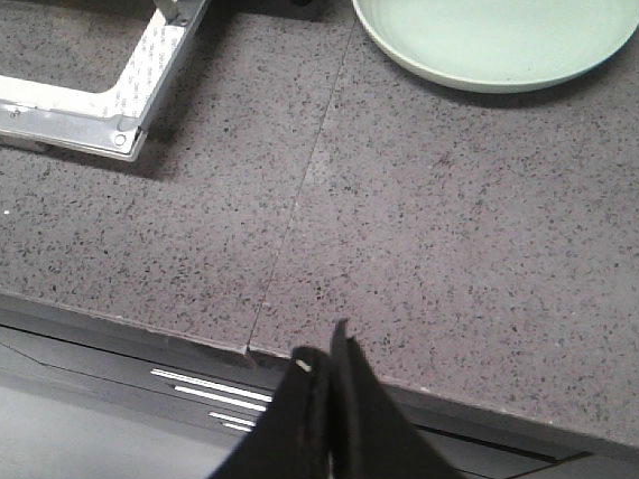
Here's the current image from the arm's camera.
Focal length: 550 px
<question>The point at (295, 378) and the point at (76, 422): which is further from the camera?</question>
<answer>the point at (76, 422)</answer>
<question>Would you say the point at (392, 131) or the point at (419, 377) is farther from the camera?</question>
<answer>the point at (392, 131)</answer>
<question>Does the point at (511, 273) or the point at (133, 445) sit farther from the camera?</question>
<answer>the point at (133, 445)</answer>
<question>How far is the point at (636, 311) from me, looking through this camera?</question>
<answer>0.30 m</answer>
